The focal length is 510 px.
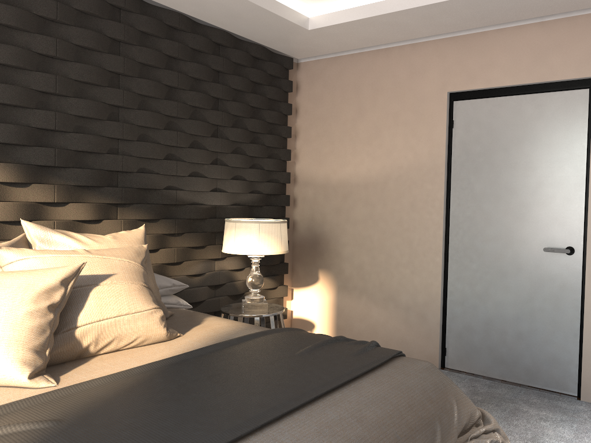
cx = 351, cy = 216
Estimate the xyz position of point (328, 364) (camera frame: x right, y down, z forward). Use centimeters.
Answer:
(-9, 56, 193)

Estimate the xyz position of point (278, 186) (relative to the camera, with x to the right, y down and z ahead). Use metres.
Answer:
(-0.62, -0.25, 4.33)

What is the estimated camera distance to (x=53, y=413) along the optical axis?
1403 millimetres

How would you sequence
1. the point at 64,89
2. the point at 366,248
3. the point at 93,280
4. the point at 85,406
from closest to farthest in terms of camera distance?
1. the point at 85,406
2. the point at 93,280
3. the point at 64,89
4. the point at 366,248

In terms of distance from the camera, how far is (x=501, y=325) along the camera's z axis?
364 centimetres

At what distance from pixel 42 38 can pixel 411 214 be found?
264 centimetres

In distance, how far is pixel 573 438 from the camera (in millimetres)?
2746

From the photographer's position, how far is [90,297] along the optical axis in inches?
77.2

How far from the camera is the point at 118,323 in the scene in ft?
6.52

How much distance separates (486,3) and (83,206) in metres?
2.71

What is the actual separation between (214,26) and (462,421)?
3211mm

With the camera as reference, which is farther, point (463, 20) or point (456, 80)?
point (456, 80)

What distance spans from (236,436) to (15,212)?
2.01 meters

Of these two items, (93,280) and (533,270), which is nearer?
(93,280)

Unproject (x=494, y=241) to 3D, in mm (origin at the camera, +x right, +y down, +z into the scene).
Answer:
(1032, 184, 3664)

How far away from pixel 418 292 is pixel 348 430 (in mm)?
2471

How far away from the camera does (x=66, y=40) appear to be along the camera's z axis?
2.84 m

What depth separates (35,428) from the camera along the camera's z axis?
4.32 ft

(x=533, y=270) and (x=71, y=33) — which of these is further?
(x=533, y=270)

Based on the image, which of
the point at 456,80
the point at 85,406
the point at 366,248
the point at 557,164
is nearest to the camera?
the point at 85,406

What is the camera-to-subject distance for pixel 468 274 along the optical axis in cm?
378

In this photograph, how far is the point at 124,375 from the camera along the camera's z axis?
170 centimetres

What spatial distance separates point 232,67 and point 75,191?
1538 mm
